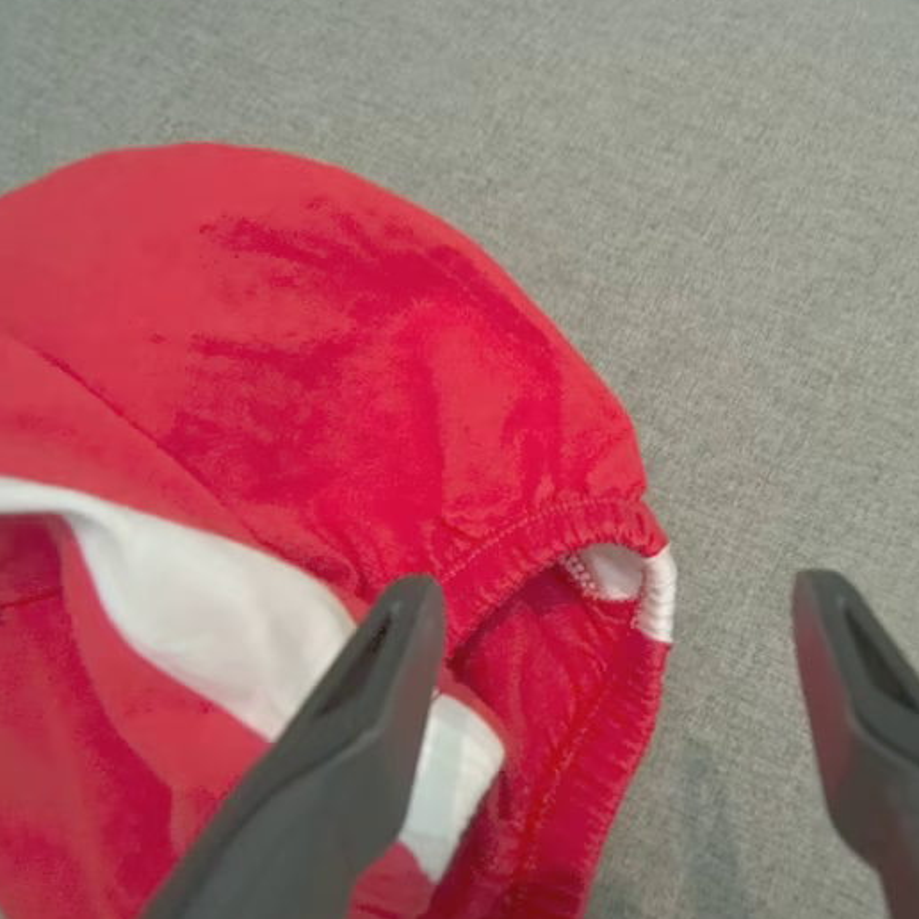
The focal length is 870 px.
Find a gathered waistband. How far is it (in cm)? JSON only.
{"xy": [538, 533], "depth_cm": 17.7}
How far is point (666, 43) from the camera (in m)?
0.280
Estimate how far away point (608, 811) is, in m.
0.181
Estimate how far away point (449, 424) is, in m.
0.195
